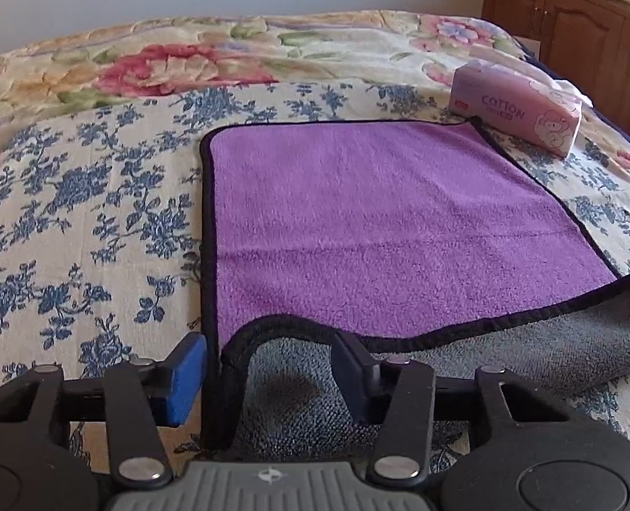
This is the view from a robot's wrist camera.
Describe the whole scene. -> A purple cloth with black edging lies on a bed covered in floral fabric, with its near edge folded over to show a grey underside. A pink pack with the word COTTON on it sits by the cloth's far right corner, and part of a wooden cabinet is visible behind the bed. Black gripper jaws reach in from the bottom of the view.
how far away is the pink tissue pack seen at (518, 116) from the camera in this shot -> 427 millimetres.
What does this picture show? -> It shows a gripper in front of a partly folded purple and grey cloth on a flower-patterned bed, with a pink tissue pack nearby.
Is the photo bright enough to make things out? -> Yes, the scene is lit well enough to see the fabrics and objects clearly.
